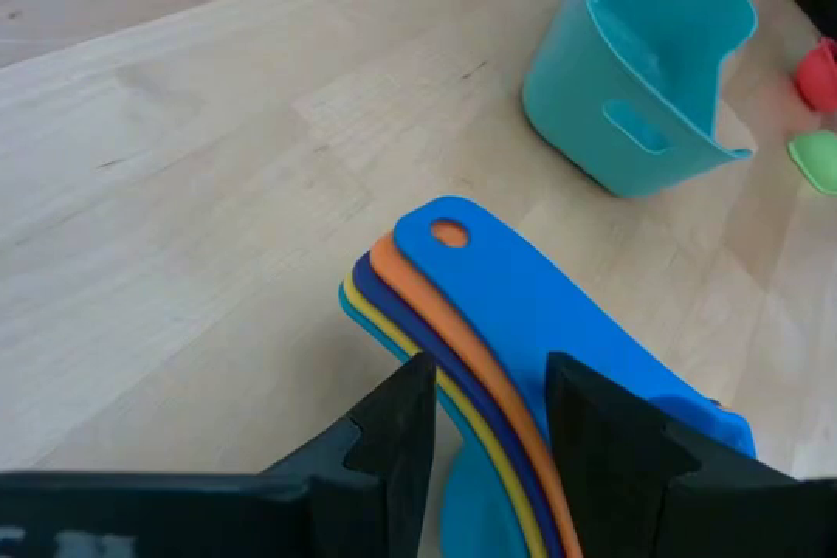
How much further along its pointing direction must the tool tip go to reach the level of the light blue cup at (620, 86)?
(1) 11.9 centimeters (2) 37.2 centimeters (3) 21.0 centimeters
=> 1
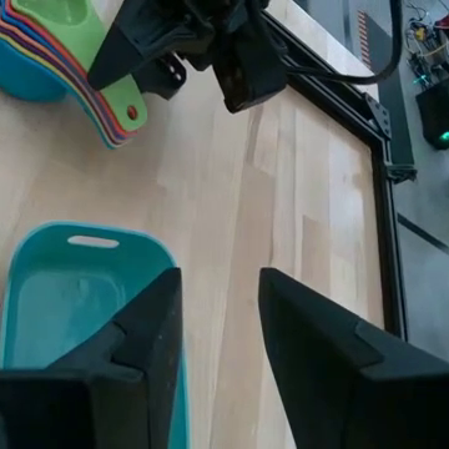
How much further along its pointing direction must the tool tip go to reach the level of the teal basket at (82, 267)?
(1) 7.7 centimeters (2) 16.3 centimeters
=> 2
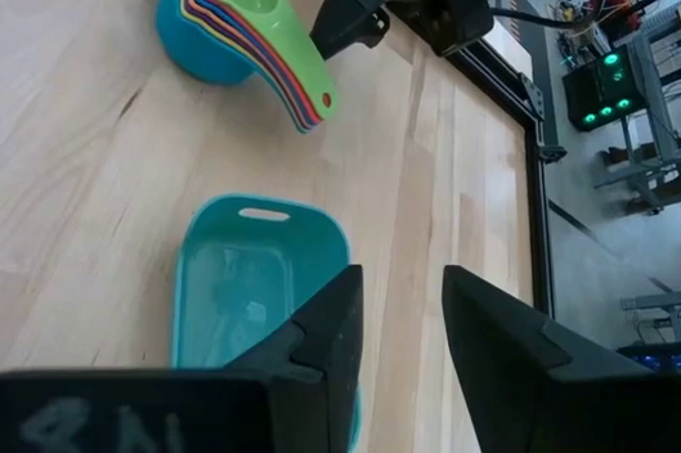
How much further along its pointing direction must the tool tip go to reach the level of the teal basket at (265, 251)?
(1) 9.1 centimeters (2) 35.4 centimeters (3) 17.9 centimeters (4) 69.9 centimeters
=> 3
